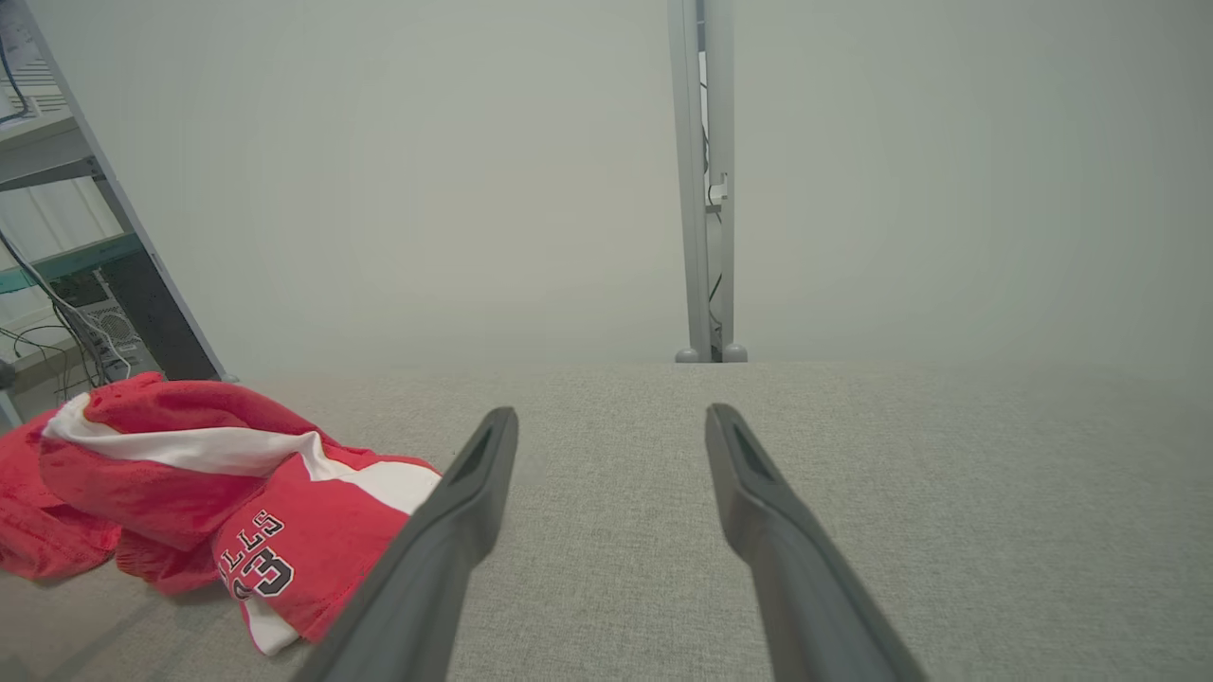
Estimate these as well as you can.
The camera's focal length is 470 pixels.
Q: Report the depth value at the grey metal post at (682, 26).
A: 564 millimeters
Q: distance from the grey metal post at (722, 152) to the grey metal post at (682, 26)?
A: 154 millimeters
